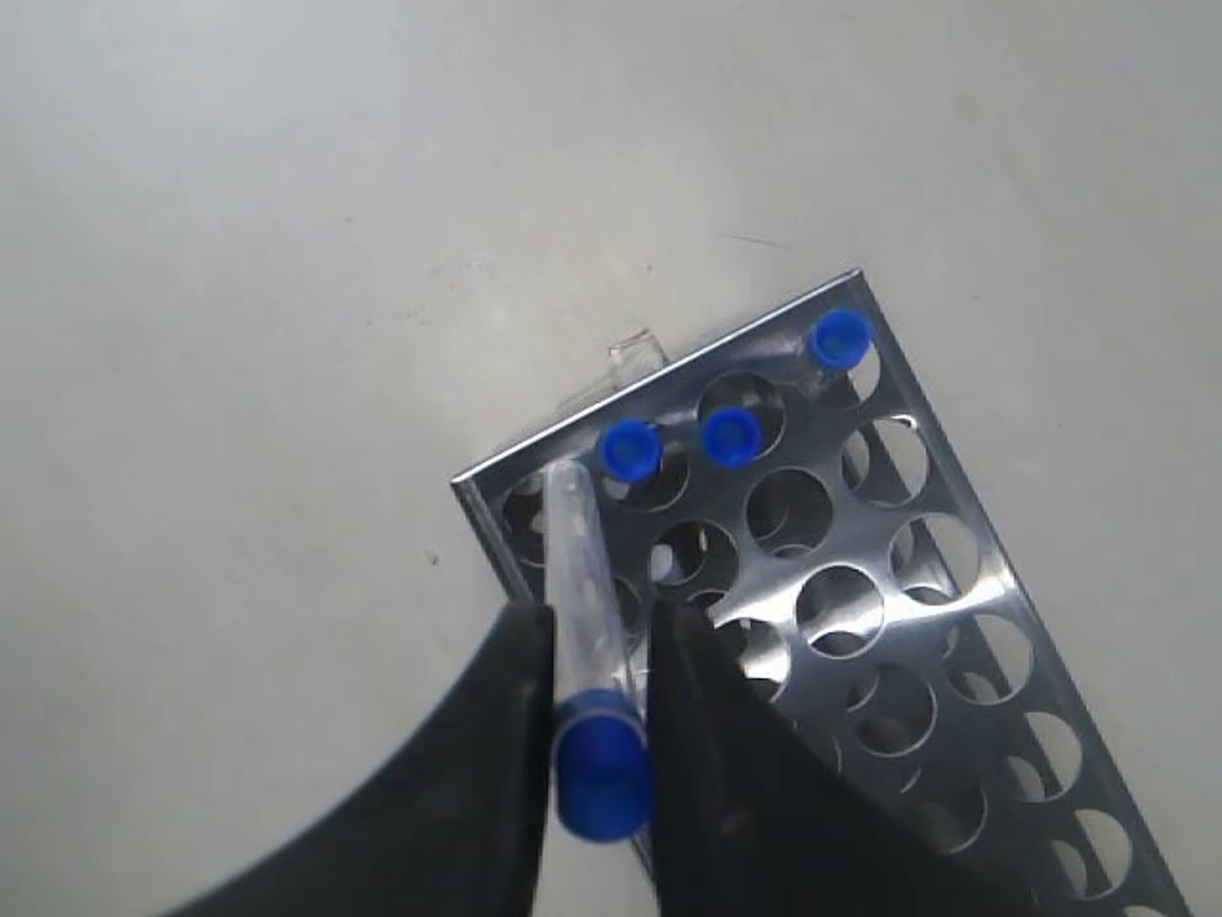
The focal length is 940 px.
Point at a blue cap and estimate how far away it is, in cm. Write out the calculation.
Location: (837, 342)
Opposite edges: (806, 340), (869, 340)
Span in pixels = 869 - 806 = 63 px
Actual span ≈ 1.2 cm
Distance from the camera = focal length * actual span / span in pixels = 940 * 1.2 / 63 = 17.9 cm
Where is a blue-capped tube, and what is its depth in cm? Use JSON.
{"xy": [600, 759], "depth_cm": 10.5}
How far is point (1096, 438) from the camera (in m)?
0.321
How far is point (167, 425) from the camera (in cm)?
29.0
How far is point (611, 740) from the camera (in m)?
0.107
